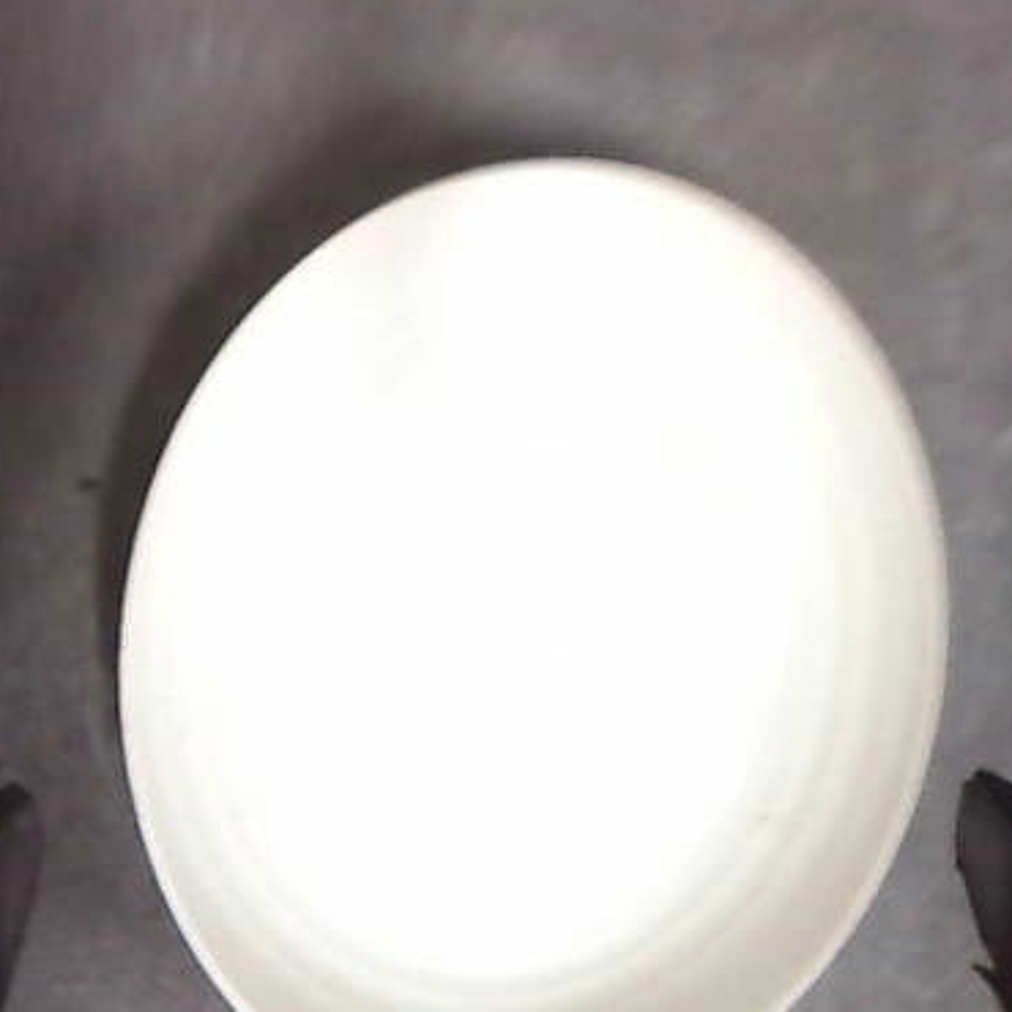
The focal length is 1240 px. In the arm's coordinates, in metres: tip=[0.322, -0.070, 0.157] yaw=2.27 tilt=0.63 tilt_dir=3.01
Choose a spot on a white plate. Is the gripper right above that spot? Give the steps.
White plate: at (534, 635)
Where the gripper would land: (194, 706)
Gap right in the picture ≈ 0.083 m
Gap up in the picture ≈ 0.010 m
Picture right, in the arm's axes = (cos(yaw), sin(yaw)) = (cos(2.27), sin(2.27)) = (-0.644, 0.765)
Picture up, in the arm's axes = (-sin(yaw), cos(yaw)) = (-0.765, -0.644)
Move = gap right × picture right + gap up × picture up = 0.083 × (-0.644, 0.765) + 0.010 × (-0.765, -0.644) = (-0.061, 0.057) m
Goal = tip + move = (0.322, -0.070) + (-0.061, 0.057) = (0.261, -0.013) m
Length of the move = √((-0.061)² + 0.057²) = 0.083 m
Lined up (within 0.02 m)? 0.083 ≥ 0.02, so no
